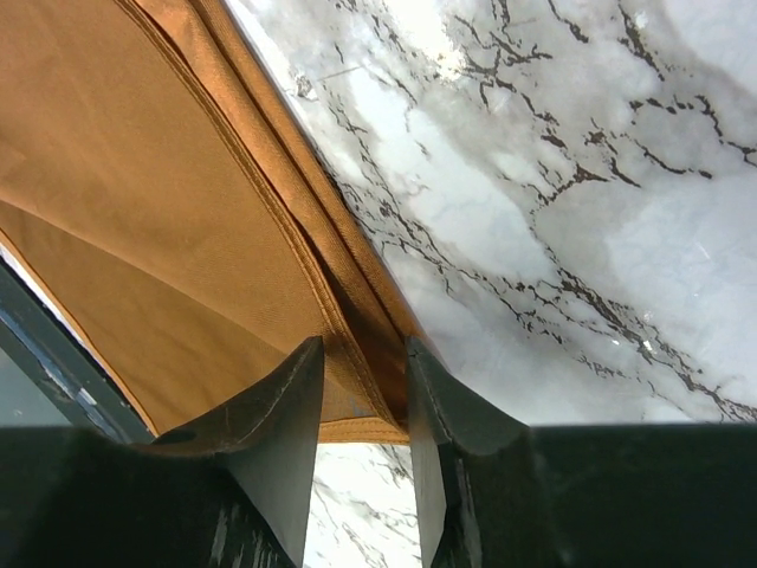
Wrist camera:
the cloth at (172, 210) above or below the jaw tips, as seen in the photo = Above
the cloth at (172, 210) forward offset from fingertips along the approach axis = 59 millimetres
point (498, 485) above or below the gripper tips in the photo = Below
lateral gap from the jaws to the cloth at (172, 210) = Left by 76 millimetres
